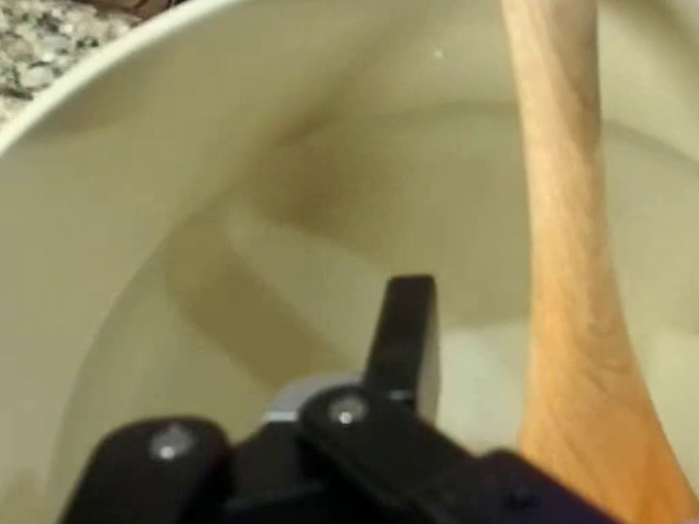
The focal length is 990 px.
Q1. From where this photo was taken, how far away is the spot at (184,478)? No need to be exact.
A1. That's 11 centimeters.

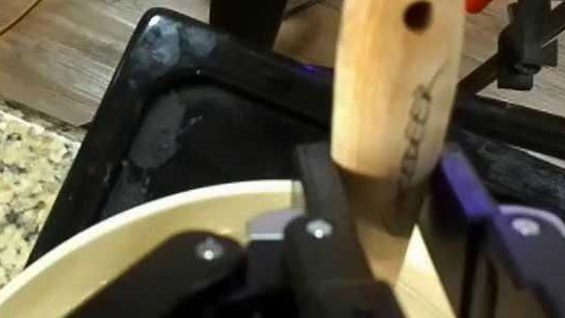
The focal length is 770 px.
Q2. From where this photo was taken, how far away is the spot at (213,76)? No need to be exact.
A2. That's 36 centimeters.

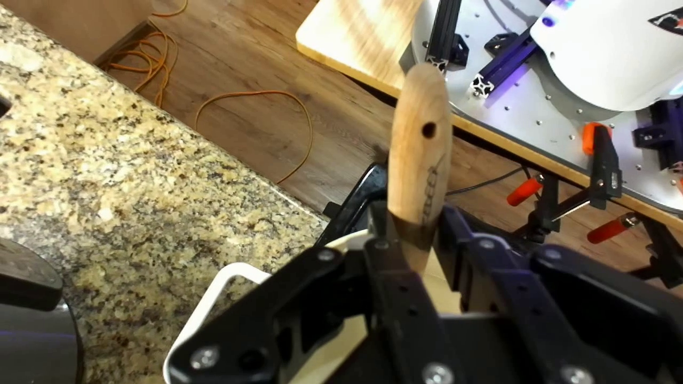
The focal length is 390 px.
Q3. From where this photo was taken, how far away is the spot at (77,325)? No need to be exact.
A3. That's 38 centimeters.

